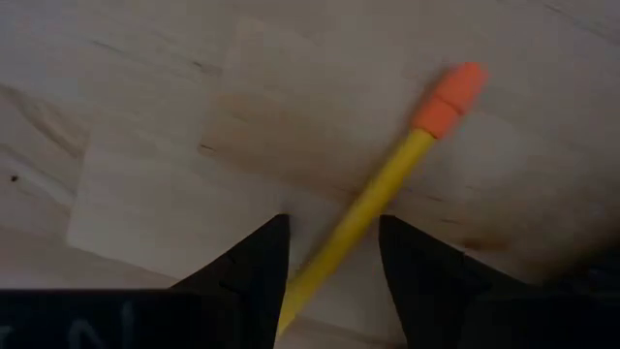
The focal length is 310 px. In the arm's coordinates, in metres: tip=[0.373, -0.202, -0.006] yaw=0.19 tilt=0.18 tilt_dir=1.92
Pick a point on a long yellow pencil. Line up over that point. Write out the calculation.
Long yellow pencil: pixel (373, 198)
Where the gripper would land: (340, 232)
Error right in the picture: about 0.011 m
Error up in the picture: about 0.012 m
Picture right, in the arm's axes = (cos(yaw), sin(yaw)) = (cos(0.19), sin(0.19)) = (0.982, 0.189)
Picture up, in the arm's axes = (-sin(yaw), cos(yaw)) = (-0.189, 0.982)
Move = error right * picture right + error up * picture up = 0.011 * (0.982, 0.189) + 0.012 * (-0.189, 0.982) = (0.009, 0.014) m
Target = tip + move = (0.373, -0.202) + (0.009, 0.014) = (0.382, -0.188) m
Distance to move = sqrt(0.009^2 + 0.014^2) = 0.017 m
Lined up before moving (within 0.02 m)? 0.017 < 0.02, so yes
